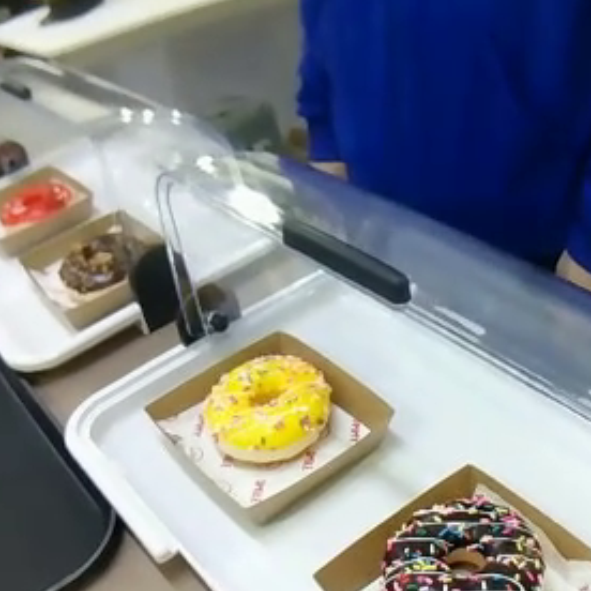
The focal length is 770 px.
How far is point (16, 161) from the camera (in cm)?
94.1
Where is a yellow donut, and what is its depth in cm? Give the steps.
Position in the image: (268, 410)
Endpoints: (204, 408), (328, 408)
Span in pixels = 328 - 204 = 124 px
Real span ≈ 9.2 cm
Distance = focal length · real span / span in pixels = 770 · 9.2 / 124 = 57.1 cm
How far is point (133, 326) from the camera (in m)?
0.711
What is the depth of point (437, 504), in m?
0.477
